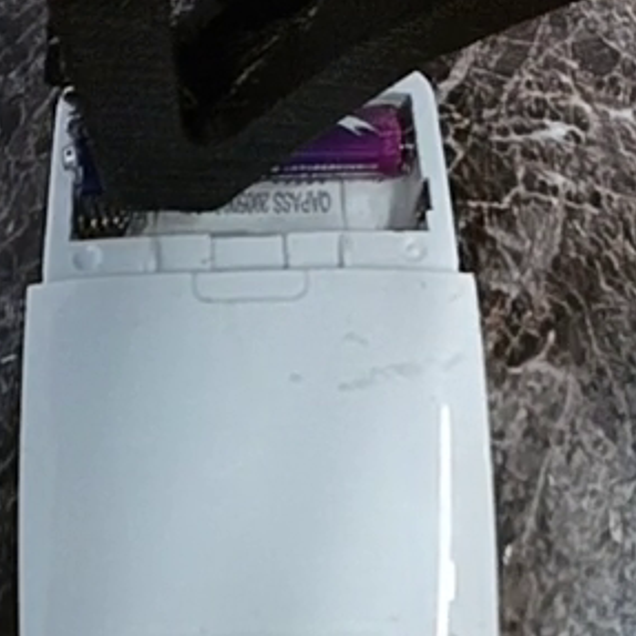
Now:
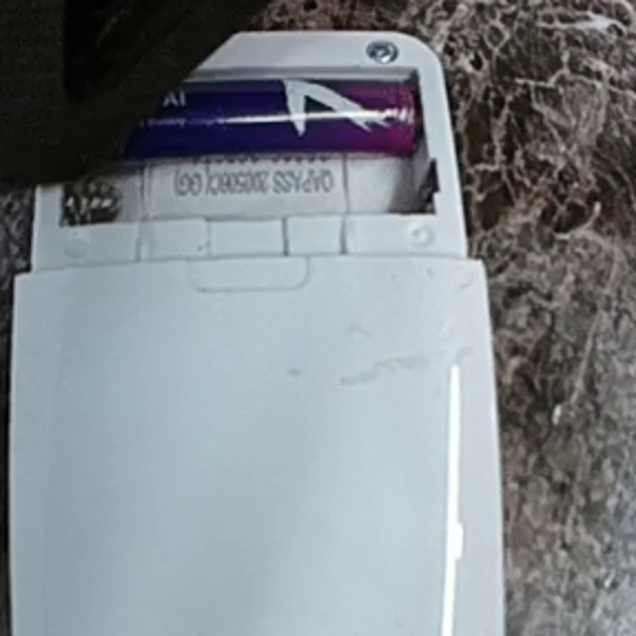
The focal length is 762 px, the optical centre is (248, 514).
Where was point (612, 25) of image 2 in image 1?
[570, 132]
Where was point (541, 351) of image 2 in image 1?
hidden
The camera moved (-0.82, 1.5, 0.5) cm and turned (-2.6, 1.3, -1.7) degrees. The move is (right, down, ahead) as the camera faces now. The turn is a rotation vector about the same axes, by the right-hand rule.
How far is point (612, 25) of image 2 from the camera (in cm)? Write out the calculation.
Match in image 1: (570, 132)
Lens distortion: too large to triangulate
Depth ~ 9.3 cm
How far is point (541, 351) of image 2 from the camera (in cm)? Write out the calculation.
Match in image 1: hidden, so can't triangulate
Depth ~ 9.4 cm
